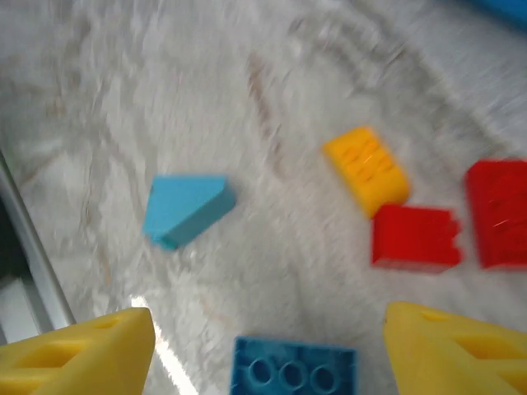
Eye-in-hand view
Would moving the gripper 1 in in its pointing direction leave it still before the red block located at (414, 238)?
Yes
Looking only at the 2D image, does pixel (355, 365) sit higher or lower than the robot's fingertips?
Lower
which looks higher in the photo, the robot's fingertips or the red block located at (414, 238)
The red block located at (414, 238)
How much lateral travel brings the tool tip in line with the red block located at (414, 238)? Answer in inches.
3.1 to the right
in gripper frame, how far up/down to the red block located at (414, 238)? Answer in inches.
0.8 down
